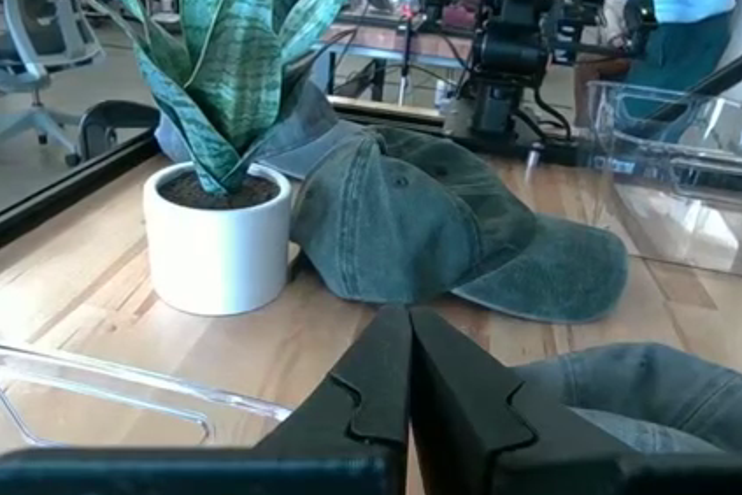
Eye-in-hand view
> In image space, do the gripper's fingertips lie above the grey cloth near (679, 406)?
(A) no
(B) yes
(B) yes
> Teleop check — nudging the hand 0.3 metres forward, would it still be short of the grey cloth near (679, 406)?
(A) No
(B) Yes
(A) No
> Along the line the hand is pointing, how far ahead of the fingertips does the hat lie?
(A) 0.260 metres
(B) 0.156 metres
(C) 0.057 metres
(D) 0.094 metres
(A) 0.260 metres
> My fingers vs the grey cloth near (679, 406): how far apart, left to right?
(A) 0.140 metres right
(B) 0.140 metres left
(A) 0.140 metres right
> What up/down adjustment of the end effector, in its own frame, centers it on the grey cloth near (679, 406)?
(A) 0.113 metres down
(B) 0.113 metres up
(A) 0.113 metres down
